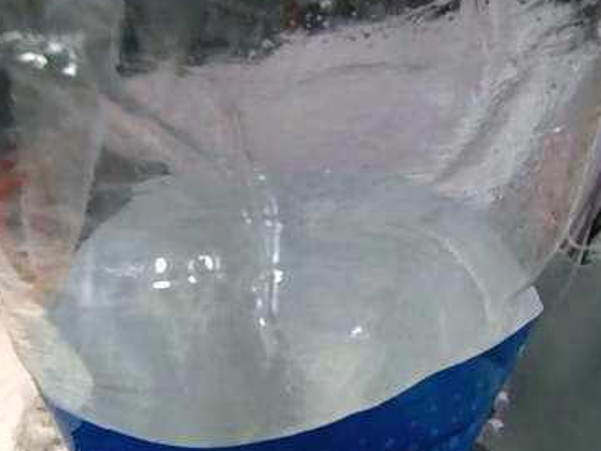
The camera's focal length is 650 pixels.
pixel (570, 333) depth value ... 660 millimeters
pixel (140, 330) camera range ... 72 millimeters
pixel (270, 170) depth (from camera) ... 75 millimeters
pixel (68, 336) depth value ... 73 millimeters
